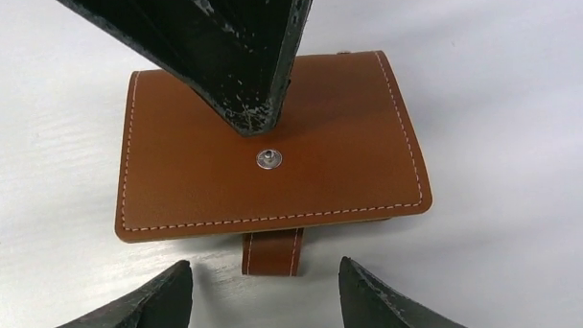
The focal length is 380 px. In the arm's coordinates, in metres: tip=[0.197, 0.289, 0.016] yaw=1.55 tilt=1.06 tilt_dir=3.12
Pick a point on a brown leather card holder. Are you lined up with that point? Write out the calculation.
Brown leather card holder: at (194, 181)
Going straight down, the gripper lands at: (266, 269)
Error right in the image ≈ -0.026 m
Error up in the image ≈ 0.028 m
Image right, in the arm's axes = (cos(yaw), sin(yaw)) = (cos(1.55), sin(1.55)) = (0.021, 1.000)
Image up, in the arm's axes = (-sin(yaw), cos(yaw)) = (-1.000, 0.021)
Move = error right * image right + error up * image up = -0.026 * (0.021, 1.000) + 0.028 * (-1.000, 0.021) = (-0.029, -0.025) m
Goal = tip + move = (0.197, 0.289) + (-0.029, -0.025) = (0.168, 0.264) m
Length of the move = sqrt((-0.029)^2 + (-0.025)^2) = 0.038 m
Lined up (within 0.02 m)? 0.038 >= 0.02, so no
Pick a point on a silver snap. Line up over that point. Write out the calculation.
Silver snap: at (268, 158)
Going straight down, the gripper lands at: (266, 269)
Error right in the image ≈ 0.000 m
Error up in the image ≈ 0.038 m
Image right, in the arm's axes = (cos(yaw), sin(yaw)) = (cos(1.55), sin(1.55)) = (0.021, 1.000)
Image up, in the arm's axes = (-sin(yaw), cos(yaw)) = (-1.000, 0.021)
Move = error right * image right + error up * image up = 0.000 * (0.021, 1.000) + 0.038 * (-1.000, 0.021) = (-0.038, 0.001) m
Goal = tip + move = (0.197, 0.289) + (-0.038, 0.001) = (0.159, 0.290) m
Length of the move = sqrt((-0.038)^2 + 0.001^2) = 0.038 m
Lined up before the move (within 0.02 m)? 0.038 >= 0.02, so no
